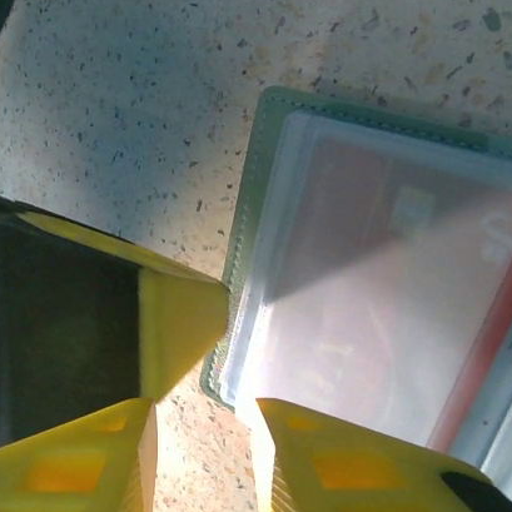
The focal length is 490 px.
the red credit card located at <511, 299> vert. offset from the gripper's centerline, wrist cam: 1.8 centimeters up.
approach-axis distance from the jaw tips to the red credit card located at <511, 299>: 1.6 centimeters.
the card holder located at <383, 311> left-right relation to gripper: Right.
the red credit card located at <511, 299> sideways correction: 6.3 centimeters right.
